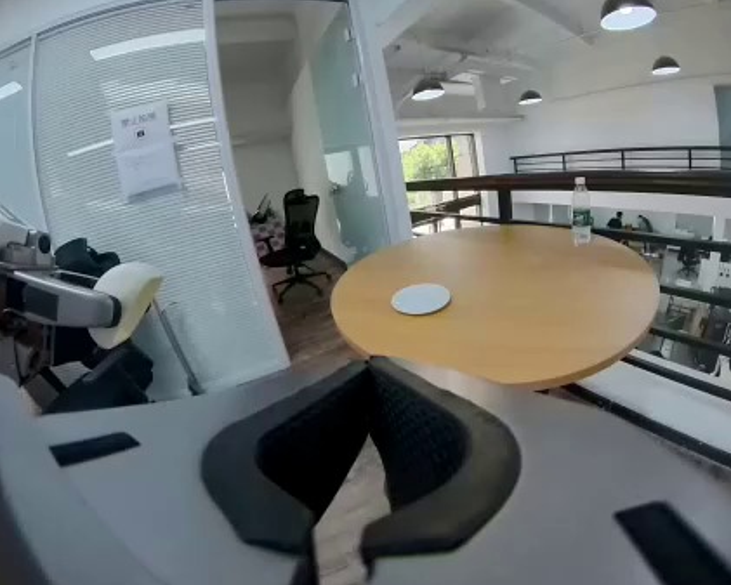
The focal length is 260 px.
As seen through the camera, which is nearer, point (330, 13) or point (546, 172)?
point (546, 172)

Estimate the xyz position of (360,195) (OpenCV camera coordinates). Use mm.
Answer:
(-44, -744, 1916)

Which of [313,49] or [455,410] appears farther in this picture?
[313,49]

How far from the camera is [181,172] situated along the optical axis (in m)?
1.10

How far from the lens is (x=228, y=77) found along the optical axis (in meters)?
2.86

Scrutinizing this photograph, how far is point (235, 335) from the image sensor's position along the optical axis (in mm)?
1527

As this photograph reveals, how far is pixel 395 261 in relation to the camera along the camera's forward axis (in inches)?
40.26

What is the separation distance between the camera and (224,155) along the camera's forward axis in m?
1.16

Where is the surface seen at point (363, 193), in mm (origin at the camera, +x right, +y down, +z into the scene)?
(-16, -738, 1863)

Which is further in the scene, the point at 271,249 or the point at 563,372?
the point at 271,249

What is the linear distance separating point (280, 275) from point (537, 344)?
11.206ft

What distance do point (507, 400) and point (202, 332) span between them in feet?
5.53

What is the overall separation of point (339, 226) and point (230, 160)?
142.1 centimetres

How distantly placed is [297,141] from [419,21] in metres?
2.78

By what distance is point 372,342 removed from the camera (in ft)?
1.91

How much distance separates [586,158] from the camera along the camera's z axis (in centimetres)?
432.9

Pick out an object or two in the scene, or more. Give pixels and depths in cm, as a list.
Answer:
- bottle (580, 210): 69.4 cm

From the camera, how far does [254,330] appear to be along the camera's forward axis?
156.9 cm
